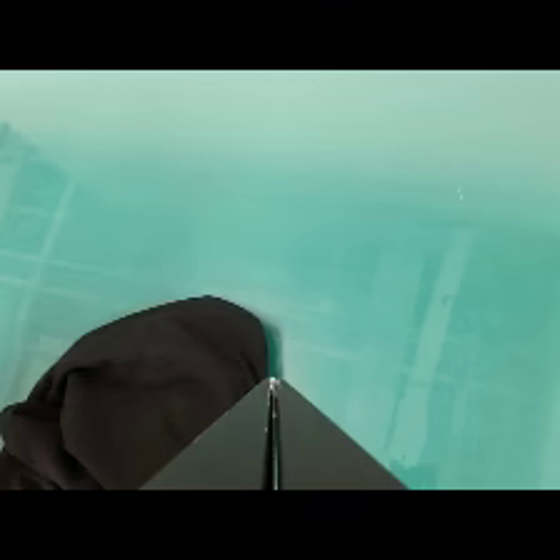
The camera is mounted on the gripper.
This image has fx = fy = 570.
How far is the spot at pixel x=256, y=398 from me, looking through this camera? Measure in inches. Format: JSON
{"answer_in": 5.9}
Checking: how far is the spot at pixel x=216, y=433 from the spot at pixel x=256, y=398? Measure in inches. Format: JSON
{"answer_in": 1.0}
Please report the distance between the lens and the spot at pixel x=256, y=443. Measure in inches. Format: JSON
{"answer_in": 4.8}
